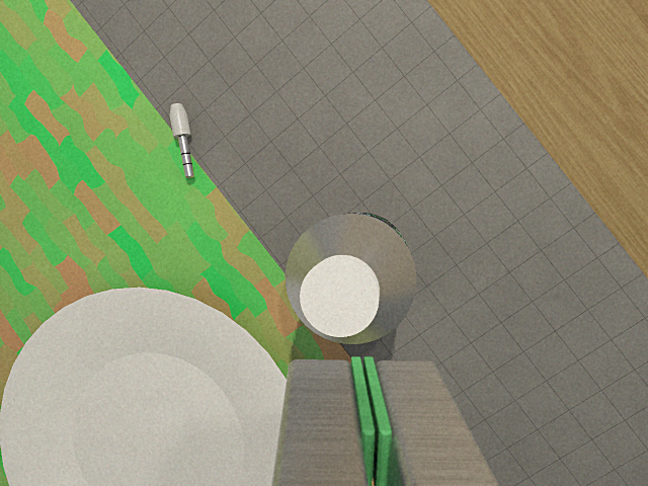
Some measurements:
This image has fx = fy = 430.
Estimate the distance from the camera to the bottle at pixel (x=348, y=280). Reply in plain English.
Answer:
Looks like 16.0 cm.
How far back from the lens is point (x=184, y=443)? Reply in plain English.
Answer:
About 32.7 cm from the camera.
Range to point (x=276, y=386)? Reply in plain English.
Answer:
Roughly 29.9 cm.
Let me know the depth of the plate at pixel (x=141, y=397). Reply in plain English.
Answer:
About 32.9 cm.
